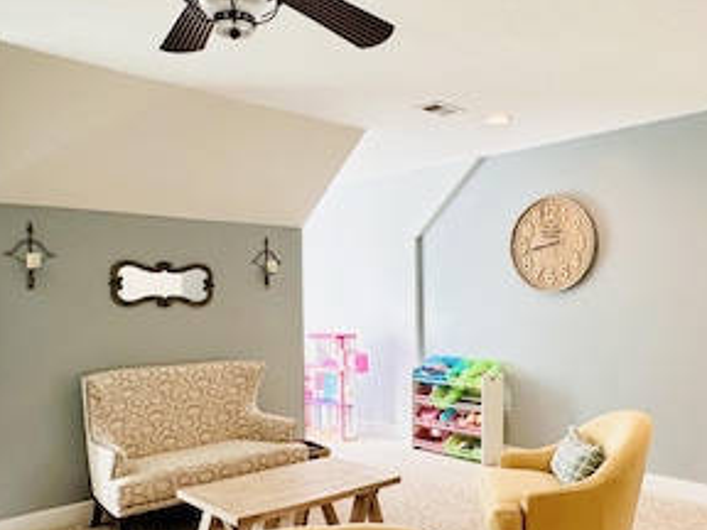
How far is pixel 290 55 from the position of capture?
11.1 ft

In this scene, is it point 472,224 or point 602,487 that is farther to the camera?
point 472,224

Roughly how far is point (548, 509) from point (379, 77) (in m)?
2.42

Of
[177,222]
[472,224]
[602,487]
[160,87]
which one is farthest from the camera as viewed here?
[472,224]

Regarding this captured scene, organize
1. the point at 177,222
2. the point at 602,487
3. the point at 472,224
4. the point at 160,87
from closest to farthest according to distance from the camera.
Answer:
1. the point at 602,487
2. the point at 160,87
3. the point at 177,222
4. the point at 472,224

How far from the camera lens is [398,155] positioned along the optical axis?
572cm

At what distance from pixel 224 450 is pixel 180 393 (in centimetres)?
51

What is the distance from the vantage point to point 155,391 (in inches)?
167

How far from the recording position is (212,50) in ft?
10.9

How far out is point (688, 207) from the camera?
4345mm

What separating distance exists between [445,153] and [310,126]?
149cm

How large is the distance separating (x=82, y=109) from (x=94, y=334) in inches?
55.3

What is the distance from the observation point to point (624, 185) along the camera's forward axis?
470 centimetres

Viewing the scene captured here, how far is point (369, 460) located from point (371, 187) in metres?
2.75

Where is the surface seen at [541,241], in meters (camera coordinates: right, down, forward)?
(1.51, -0.17, 5.18)

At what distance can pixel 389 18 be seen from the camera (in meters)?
2.97

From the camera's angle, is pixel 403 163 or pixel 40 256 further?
pixel 403 163

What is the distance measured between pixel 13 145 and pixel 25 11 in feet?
3.20

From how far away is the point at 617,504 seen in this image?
278 centimetres

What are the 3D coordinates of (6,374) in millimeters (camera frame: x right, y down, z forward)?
(-2006, 652, 3870)

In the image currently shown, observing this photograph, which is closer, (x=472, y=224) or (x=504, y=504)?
(x=504, y=504)

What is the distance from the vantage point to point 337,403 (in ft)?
22.1

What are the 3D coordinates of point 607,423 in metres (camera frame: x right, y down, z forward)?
(1.30, 0.82, 3.24)
